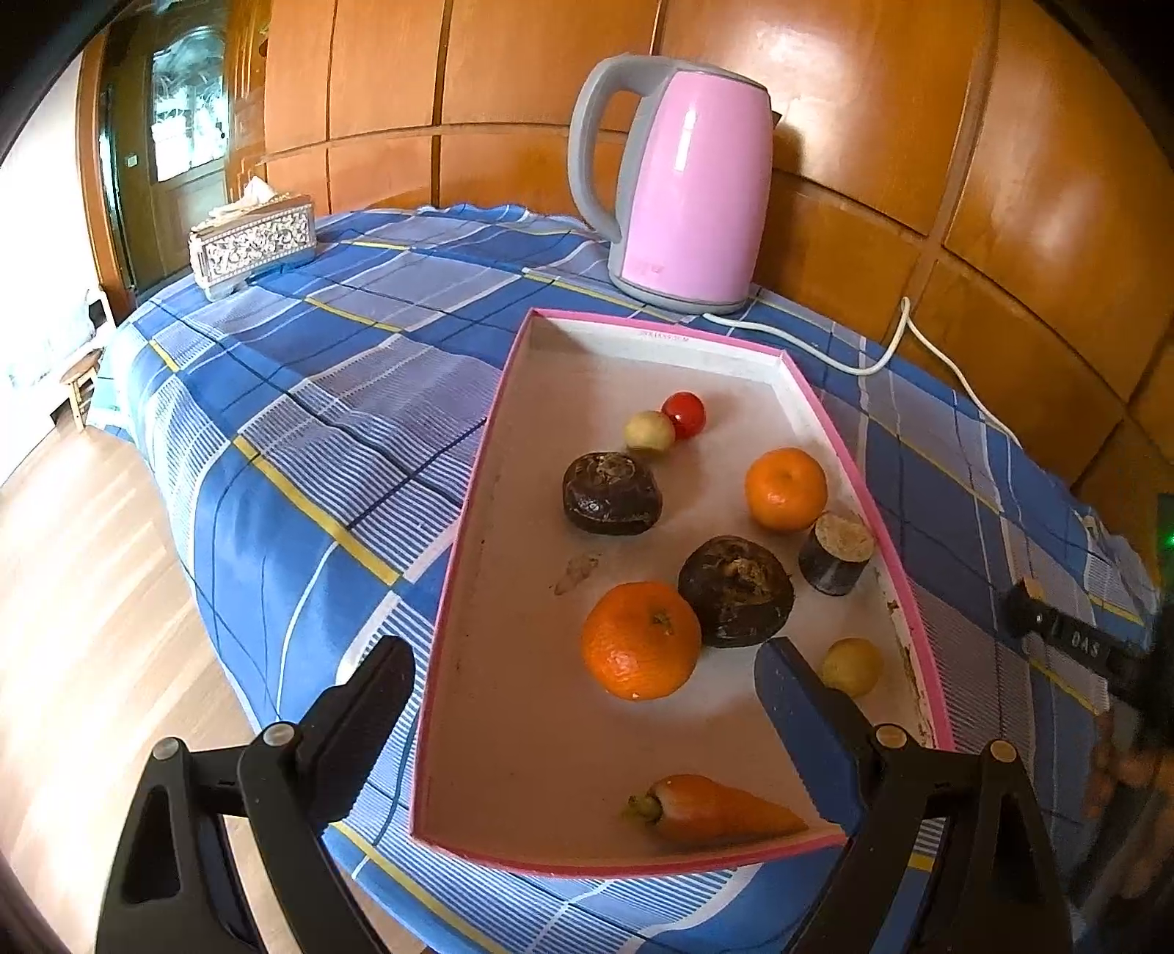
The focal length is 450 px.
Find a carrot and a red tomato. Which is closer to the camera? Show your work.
Carrot: at (715, 807), depth ≈ 11.0 cm
Red tomato: at (684, 414), depth ≈ 23.9 cm
Compare the depths: 11.0 < 23.9
Closer: carrot
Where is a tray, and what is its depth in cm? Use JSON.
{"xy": [469, 513], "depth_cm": 16.7}
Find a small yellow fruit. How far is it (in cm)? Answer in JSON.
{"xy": [852, 667], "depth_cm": 14.3}
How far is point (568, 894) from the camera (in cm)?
13.5
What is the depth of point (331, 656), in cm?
16.1
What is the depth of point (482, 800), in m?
0.12
